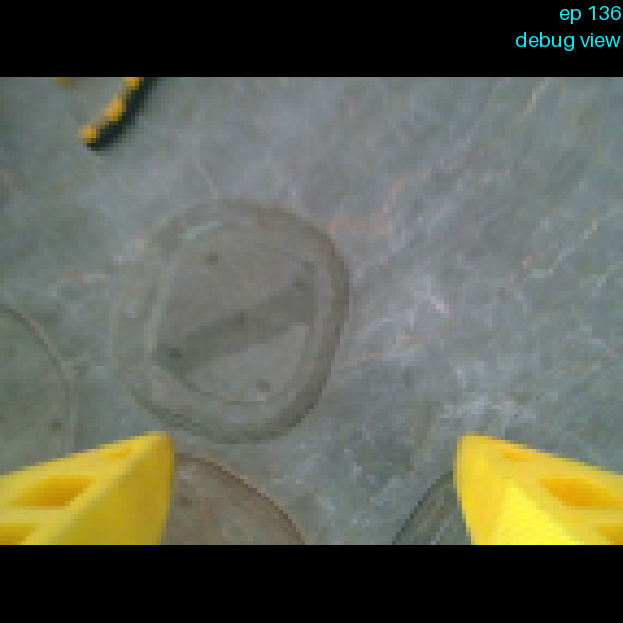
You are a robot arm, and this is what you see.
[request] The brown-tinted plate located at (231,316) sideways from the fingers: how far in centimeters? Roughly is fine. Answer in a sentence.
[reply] The off-center distance of the brown-tinted plate located at (231,316) from the gripper centerline is 5 cm left.
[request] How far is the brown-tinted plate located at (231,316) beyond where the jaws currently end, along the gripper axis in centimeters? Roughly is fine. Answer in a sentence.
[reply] The approach-axis offset between the TCP and the brown-tinted plate located at (231,316) is 15 cm.
